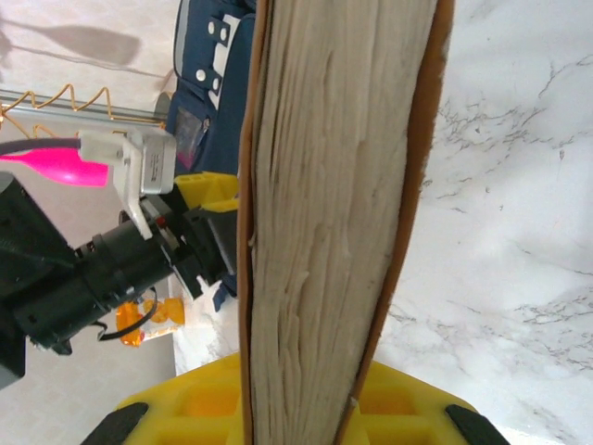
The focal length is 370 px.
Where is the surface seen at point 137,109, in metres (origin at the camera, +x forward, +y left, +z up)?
(0.899, 0.394, 0.287)

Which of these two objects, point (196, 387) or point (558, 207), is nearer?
point (196, 387)

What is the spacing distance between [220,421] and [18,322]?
9.99 inches

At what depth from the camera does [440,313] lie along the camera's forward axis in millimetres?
272

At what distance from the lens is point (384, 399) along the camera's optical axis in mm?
73

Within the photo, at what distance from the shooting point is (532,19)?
0.711 ft

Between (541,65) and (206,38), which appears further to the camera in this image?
(206,38)

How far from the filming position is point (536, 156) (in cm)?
21.7

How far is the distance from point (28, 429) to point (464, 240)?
0.848m

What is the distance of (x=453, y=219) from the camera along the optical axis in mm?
262

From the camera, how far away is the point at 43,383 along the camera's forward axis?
0.710m

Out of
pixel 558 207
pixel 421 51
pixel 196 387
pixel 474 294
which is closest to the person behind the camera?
pixel 421 51

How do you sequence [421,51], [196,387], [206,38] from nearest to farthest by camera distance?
[421,51]
[196,387]
[206,38]

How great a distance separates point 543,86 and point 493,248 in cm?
10.2

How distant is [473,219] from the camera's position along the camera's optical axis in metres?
0.250

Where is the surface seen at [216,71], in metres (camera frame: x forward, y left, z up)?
(0.463, 0.102, 0.196)

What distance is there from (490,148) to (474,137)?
1.4 cm

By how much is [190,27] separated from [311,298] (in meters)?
0.522

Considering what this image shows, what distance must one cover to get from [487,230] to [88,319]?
0.289 meters

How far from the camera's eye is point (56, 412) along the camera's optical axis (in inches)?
28.17

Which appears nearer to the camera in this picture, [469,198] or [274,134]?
[274,134]

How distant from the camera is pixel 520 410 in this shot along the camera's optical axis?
9.01 inches

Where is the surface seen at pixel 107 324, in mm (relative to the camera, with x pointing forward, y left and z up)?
(795, 413, -216)
